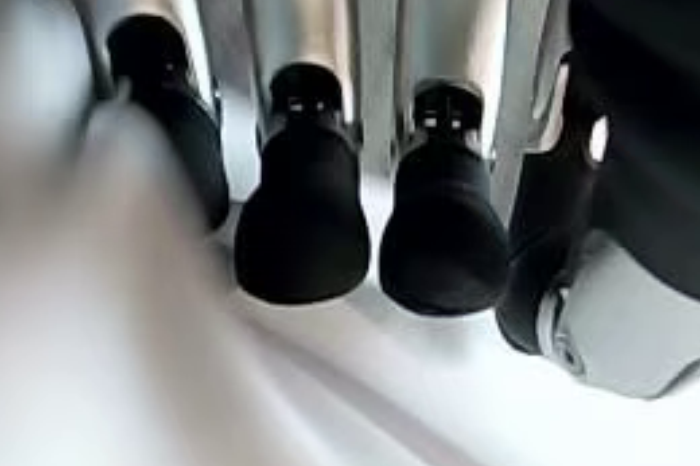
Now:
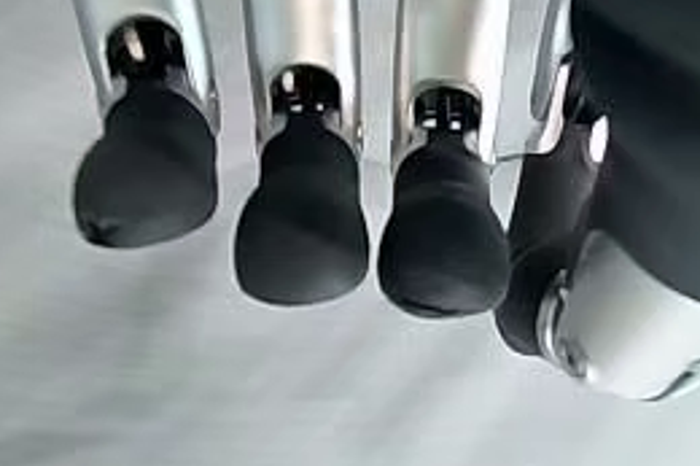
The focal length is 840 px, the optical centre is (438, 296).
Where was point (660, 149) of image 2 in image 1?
on the gripper
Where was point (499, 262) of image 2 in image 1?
on the gripper
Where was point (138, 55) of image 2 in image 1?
on the gripper
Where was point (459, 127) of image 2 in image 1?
on the gripper
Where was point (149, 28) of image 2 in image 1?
on the gripper
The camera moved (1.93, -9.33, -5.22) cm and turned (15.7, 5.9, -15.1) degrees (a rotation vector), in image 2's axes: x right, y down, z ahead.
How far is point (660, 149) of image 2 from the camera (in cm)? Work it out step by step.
In image 1: it moves with the camera, so can't triangulate
Depth by eye ≈ 8.3 cm
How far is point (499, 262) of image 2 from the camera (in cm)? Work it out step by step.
In image 1: it moves with the camera, so can't triangulate
Depth by eye ≈ 12.9 cm
